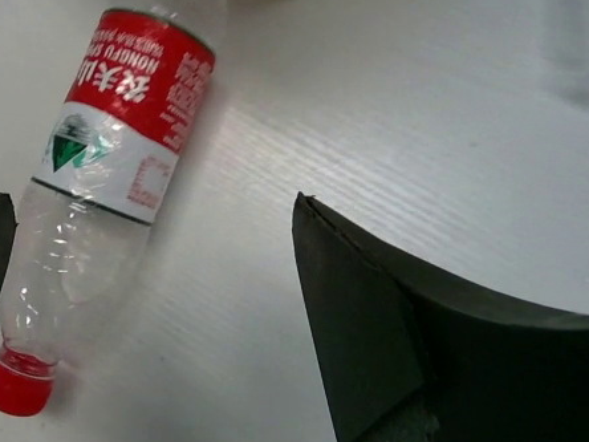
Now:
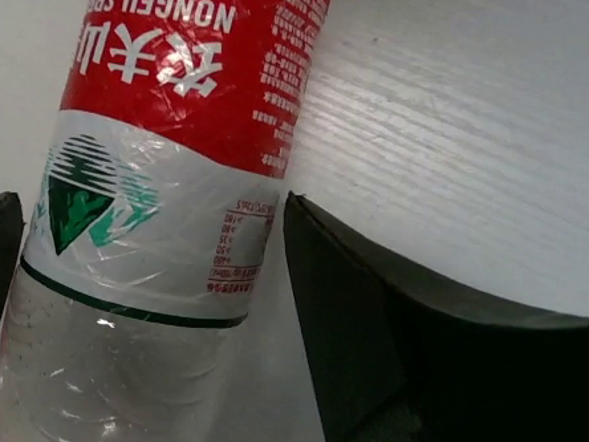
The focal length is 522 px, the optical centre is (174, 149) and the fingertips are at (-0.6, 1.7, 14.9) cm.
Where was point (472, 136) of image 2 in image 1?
[304, 147]
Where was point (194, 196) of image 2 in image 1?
[126, 149]
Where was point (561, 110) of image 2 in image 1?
[352, 137]
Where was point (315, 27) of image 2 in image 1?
[200, 77]
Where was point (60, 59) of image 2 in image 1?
[70, 78]
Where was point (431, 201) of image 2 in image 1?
[278, 182]
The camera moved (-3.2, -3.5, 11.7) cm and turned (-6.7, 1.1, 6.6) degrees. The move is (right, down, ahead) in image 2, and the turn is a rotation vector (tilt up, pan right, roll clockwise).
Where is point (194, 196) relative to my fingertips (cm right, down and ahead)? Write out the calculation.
In image 1: (126, 149)
Lens distortion: small
Without the rotation = (126, 149) rotated by (6.7, -1.1, -6.6) degrees = (112, 94)
Parallax in y = 94 - 196 = -102 px
Pixels from centre = 94 - 149 = -55 px
Depth = (focal length · move down - pixels from centre · move ahead) / parallax = (522 · (-3.5) - (-55) · 11.7) / (-102) = (-1827 - (-643.5)) / (-102) = -1183.5 / (-102) = 11.6 cm
Right of the camera = (x - centre x) · depth / focal length = (194 - 174) · 11.6 / 522 = 0.4 cm
Down from the camera = (y - centre y) · depth / focal length = (196 - 149) · 11.6 / 522 = 1.0 cm
Offset = (right, down, depth) - fingertips = (0.4, 1.0, 11.6) - (-0.6, 1.7, 14.9) = (1.0, -0.7, -3.3) cm
Between the fingers? no
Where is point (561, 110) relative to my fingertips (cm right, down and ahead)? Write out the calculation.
In image 1: (352, 137)
Lens distortion: small
Without the rotation = (352, 137) rotated by (6.7, -1.1, -6.6) degrees = (337, 56)
Parallax in x = 337 - 561 = -224 px
Pixels from centre = 337 - 174 = 163 px
Depth = (focal length · move right - pixels from centre · move ahead) / parallax = (522 · (-3.2) - 163 · 11.7) / (-224) = (-1670.4 - 1907.1) / (-224) = -3577.5 / (-224) = 16.0 cm
Right of the camera ≈ 12.1 cm
Down from the camera ≈ -1.2 cm
Offset = (right, down, depth) - fingertips = (12.1, -1.2, 16.0) - (-0.6, 1.7, 14.9) = (12.7, -2.9, 1.1) cm
Between the fingers? no
